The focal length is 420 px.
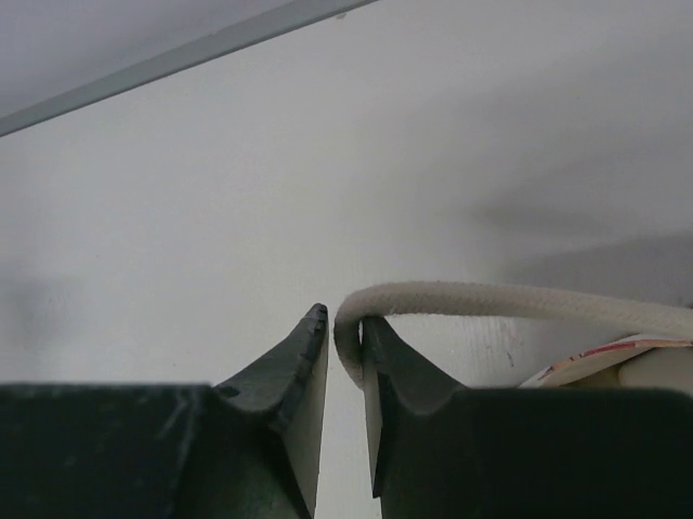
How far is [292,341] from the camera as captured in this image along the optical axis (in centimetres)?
10.6

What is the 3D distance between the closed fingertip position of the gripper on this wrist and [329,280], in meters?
0.219

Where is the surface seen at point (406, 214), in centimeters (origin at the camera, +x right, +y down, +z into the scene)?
(4.6, -3.8, 33.5)

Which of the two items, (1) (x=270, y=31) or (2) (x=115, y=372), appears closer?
(1) (x=270, y=31)

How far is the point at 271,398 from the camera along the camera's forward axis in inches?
2.72

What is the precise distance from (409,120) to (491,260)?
125mm

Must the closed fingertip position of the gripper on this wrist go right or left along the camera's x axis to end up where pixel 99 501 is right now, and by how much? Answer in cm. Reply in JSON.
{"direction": "left", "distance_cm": 1.6}

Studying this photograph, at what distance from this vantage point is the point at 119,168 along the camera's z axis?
47.5cm

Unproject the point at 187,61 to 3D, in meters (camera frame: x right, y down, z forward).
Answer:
(-0.164, -0.206, 0.427)

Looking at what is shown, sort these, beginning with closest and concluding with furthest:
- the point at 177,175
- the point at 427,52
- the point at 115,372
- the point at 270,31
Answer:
the point at 427,52 → the point at 270,31 → the point at 177,175 → the point at 115,372

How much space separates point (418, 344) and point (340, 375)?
79 mm

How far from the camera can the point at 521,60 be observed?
293 mm

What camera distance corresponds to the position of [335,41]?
353mm

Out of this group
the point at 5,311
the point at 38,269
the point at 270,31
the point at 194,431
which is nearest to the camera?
the point at 194,431

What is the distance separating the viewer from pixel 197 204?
0.428 metres

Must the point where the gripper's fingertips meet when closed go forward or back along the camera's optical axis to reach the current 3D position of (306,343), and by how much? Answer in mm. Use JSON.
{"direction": "back", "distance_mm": 45}

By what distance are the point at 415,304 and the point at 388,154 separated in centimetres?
22.7

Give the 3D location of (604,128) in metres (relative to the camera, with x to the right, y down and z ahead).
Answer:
(0.169, -0.089, 0.274)

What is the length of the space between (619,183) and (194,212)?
37.0 centimetres

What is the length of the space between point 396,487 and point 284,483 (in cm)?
1.8

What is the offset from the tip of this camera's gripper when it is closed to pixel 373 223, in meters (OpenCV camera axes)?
(0.022, -0.050, 0.198)

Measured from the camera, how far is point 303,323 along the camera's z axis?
0.402 feet

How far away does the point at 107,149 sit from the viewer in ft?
1.582

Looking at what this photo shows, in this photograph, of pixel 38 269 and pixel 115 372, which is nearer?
pixel 115 372

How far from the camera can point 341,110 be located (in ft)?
1.162

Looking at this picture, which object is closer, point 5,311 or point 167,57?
point 167,57

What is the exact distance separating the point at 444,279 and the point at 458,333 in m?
0.043
